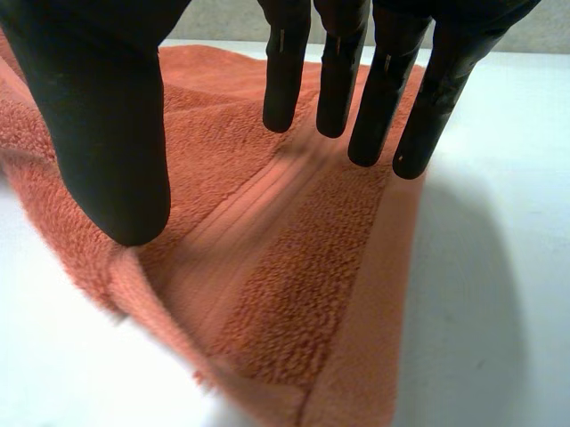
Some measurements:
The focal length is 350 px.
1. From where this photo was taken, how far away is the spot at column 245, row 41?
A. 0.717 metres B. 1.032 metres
A
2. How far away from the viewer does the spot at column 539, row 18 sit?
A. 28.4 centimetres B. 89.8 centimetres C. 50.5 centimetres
C
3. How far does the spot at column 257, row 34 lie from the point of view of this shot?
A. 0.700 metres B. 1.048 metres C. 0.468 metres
A
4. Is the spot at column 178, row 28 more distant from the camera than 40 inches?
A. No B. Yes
A
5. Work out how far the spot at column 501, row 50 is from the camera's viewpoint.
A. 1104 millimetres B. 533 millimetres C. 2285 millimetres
B
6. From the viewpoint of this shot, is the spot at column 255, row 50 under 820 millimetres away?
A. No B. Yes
B
